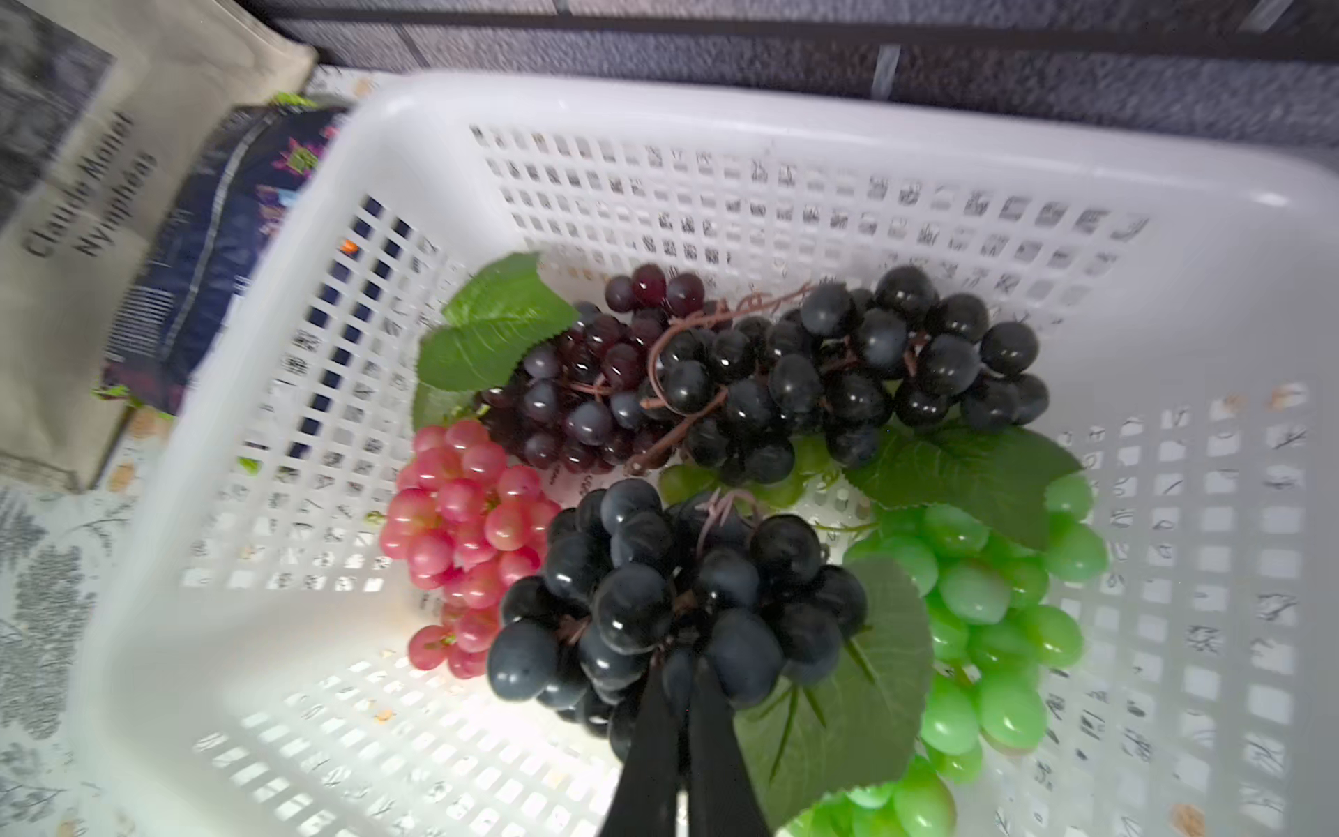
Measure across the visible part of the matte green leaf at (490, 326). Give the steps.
Actual size ≈ 6.6 cm
Opposite edges: (427, 383), (542, 282)
Size in pixels = √((542 − 427)² + (383 − 282)²) = 153 px
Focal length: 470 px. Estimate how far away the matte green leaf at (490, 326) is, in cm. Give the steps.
Distance from the camera = focal length × actual size / size in pixels = 470 × 6.6 / 153 = 20.3 cm
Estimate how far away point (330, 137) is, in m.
0.28
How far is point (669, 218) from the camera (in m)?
0.21
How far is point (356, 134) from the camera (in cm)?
19.8
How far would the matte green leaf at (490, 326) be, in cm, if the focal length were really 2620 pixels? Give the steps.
Distance from the camera = focal length × actual size / size in pixels = 2620 × 6.6 / 153 = 113.0 cm
